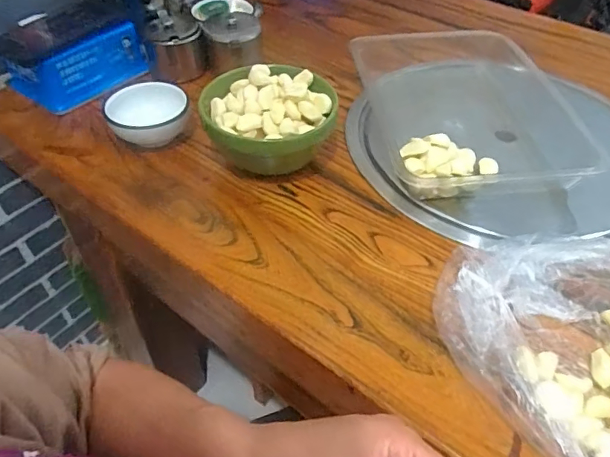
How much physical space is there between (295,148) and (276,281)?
142mm

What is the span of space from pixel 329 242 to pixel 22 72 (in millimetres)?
455

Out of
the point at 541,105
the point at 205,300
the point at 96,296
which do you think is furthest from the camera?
the point at 96,296

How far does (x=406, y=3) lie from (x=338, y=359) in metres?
0.744

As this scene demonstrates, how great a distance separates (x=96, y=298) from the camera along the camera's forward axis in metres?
0.982

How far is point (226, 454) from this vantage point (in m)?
0.254

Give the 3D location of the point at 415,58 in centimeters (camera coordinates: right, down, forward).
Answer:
(16.7, -25.5, 72.3)

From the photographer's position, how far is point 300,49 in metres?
0.783

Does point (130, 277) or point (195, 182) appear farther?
point (130, 277)

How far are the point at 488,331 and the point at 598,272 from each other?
151 millimetres

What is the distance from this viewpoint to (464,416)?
37.4 centimetres

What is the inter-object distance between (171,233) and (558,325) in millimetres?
377

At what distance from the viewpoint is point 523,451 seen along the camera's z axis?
0.355 meters

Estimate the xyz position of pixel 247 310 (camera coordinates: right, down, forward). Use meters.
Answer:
(-0.052, 0.075, 0.442)

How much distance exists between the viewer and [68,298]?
0.959 m

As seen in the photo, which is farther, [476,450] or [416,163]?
[416,163]

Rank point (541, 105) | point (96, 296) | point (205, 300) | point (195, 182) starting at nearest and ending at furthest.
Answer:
point (205, 300)
point (195, 182)
point (541, 105)
point (96, 296)

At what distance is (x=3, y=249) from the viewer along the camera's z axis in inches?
31.94

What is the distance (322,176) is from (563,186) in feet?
0.893

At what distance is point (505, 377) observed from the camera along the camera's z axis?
361 mm

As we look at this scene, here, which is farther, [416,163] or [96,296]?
[96,296]

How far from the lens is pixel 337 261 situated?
0.480 metres

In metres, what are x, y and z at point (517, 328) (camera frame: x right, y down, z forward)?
(0.182, 0.086, 0.413)
